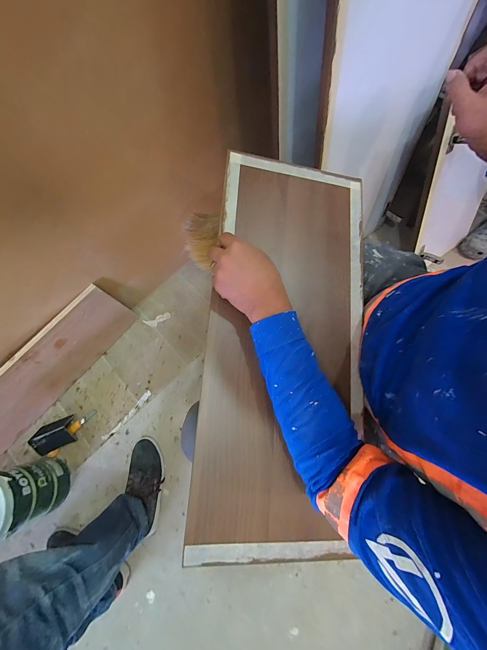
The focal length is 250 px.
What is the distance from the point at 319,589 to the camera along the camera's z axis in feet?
2.371

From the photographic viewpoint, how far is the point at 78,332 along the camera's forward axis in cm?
73.6

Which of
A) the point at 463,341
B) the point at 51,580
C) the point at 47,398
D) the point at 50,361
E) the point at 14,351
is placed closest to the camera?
the point at 463,341

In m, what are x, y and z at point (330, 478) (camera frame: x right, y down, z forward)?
(0.100, 0.177, 0.286)

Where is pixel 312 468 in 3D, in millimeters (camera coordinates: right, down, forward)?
(83, 174, 300)

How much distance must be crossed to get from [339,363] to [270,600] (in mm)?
784

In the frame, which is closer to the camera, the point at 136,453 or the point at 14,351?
the point at 14,351

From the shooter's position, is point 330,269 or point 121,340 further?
point 121,340

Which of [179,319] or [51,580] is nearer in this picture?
[51,580]

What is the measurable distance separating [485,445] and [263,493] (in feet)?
0.913

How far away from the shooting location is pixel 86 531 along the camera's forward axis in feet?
1.569

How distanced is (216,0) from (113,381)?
38.03 inches

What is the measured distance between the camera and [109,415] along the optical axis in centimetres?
82.9

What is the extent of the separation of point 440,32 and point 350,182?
352mm

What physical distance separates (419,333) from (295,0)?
22.05 inches

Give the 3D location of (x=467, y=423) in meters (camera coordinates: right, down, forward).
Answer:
(0.180, 0.079, 0.198)

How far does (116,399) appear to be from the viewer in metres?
0.840

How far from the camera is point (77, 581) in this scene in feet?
1.318

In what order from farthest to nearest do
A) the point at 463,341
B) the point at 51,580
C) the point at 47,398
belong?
the point at 47,398 > the point at 51,580 > the point at 463,341

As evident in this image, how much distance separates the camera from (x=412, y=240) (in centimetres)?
100.9

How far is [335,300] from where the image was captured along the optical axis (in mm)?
428

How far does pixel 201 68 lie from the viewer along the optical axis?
552 millimetres

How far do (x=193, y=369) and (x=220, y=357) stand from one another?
19.81 inches
